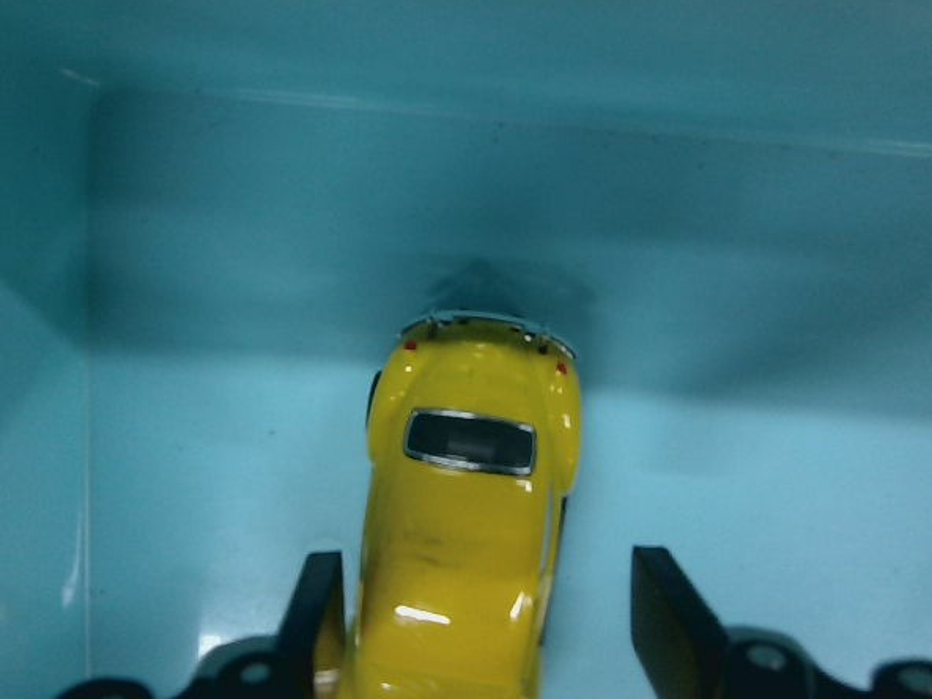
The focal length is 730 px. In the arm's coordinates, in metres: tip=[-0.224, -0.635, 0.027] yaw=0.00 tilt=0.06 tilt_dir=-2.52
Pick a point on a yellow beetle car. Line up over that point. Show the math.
Yellow beetle car: pixel (469, 542)
Where the gripper would land: (487, 589)
Offset right in the image ~ -0.004 m
Offset up in the image ~ 0.016 m
Image right, in the arm's axes = (cos(yaw), sin(yaw)) = (cos(0.00), sin(0.00)) = (1.000, 0.000)
Image up, in the arm's axes = (-sin(yaw), cos(yaw)) = (0.000, 1.000)
Move = offset right * image right + offset up * image up = -0.004 * (1.000, 0.000) + 0.016 * (0.000, 1.000) = (-0.004, 0.016) m
Goal = tip + move = (-0.224, -0.635) + (-0.004, 0.016) = (-0.228, -0.619) m
Length of the move = sqrt((-0.004)**2 + 0.016**2) = 0.016 m
Lined up to begin with (within 0.02 m)? 0.016 < 0.02, so yes
